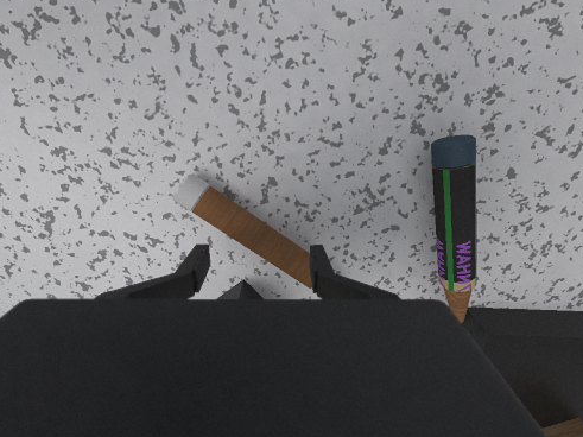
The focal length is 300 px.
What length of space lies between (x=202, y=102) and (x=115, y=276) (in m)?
0.115

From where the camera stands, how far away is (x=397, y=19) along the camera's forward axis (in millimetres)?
133

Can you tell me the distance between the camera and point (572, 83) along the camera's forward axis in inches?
5.60

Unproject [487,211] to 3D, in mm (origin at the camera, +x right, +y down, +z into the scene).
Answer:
(108, -3, 166)

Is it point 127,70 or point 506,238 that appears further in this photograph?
point 506,238

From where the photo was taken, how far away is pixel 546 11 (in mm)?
132

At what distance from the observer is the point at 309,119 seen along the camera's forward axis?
14.8cm

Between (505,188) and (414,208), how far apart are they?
0.048 metres

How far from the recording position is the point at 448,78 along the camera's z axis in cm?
14.1

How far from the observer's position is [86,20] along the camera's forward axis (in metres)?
0.133

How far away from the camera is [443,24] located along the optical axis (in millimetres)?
134

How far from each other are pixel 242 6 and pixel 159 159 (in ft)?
0.264

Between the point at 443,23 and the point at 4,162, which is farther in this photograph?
the point at 4,162

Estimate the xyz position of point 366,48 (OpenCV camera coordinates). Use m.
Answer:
(0.034, -0.077, 0.137)

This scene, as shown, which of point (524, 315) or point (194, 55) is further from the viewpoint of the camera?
point (524, 315)

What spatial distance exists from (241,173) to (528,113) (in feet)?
0.475

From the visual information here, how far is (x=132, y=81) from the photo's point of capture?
5.60 inches
